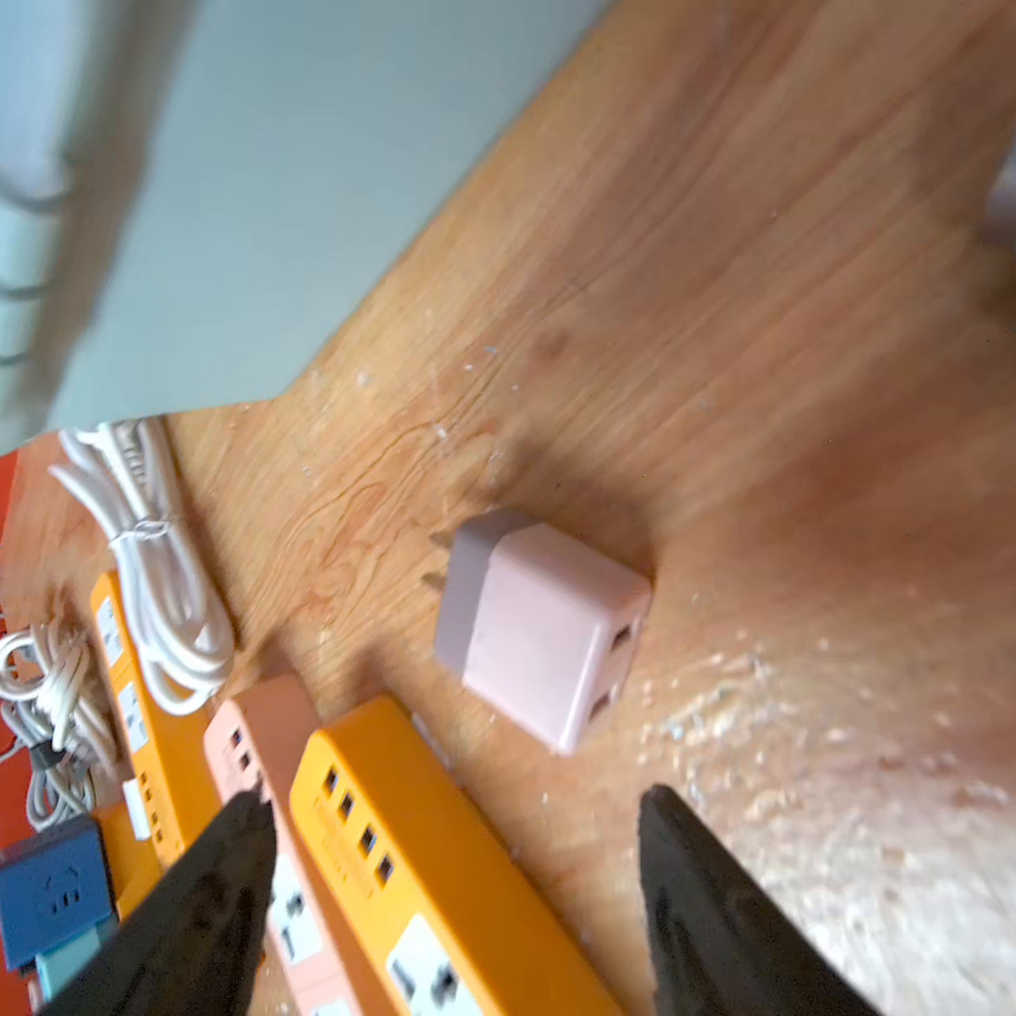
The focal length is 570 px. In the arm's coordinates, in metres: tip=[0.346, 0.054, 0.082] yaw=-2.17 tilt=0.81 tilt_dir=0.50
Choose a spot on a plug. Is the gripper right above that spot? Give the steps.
Plug: pixel (539, 629)
Spot straight below the gripper: (608, 708)
Offset right in the image ≈ -0.013 m
Offset up in the image ≈ 0.017 m
Image right, in the arm's axes = (cos(yaw), sin(yaw)) = (cos(-2.17), sin(-2.17)) = (-0.564, -0.826)
Image up, in the arm's axes = (-sin(yaw), cos(yaw)) = (0.826, -0.564)
Move = offset right · image right + offset up · image up = -0.013 · (-0.564, -0.826) + 0.017 · (0.826, -0.564) = (0.021, 0.001) m
Goal = tip + move = (0.346, 0.054) + (0.021, 0.001) = (0.367, 0.055) m
Distance to move = √(0.021² + 0.001²) = 0.021 m
Lined up (within 0.02 m)? 0.021 ≥ 0.02, so no
